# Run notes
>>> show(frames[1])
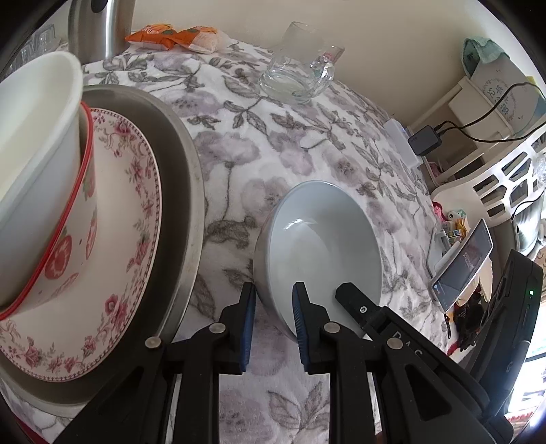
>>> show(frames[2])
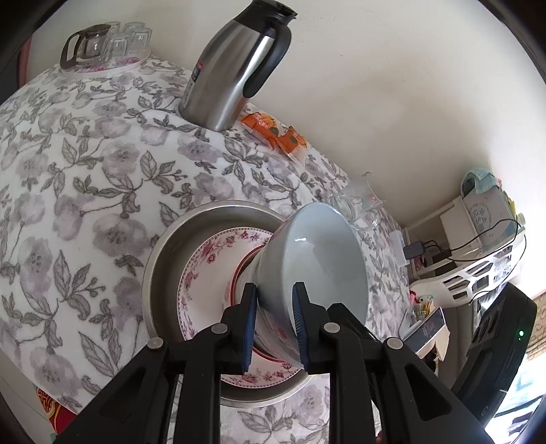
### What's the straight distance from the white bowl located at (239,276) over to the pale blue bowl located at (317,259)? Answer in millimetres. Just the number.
66

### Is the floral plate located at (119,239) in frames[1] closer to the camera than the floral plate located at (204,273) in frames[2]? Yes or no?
Yes.

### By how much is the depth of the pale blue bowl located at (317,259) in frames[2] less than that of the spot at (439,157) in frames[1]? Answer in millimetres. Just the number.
348

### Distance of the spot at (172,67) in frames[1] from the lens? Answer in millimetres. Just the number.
197

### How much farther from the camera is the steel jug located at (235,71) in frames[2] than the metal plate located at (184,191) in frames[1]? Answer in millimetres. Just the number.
154

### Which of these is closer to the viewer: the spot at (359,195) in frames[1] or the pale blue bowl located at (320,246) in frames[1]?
pale blue bowl located at (320,246) in frames[1]

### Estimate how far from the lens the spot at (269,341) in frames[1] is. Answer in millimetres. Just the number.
146

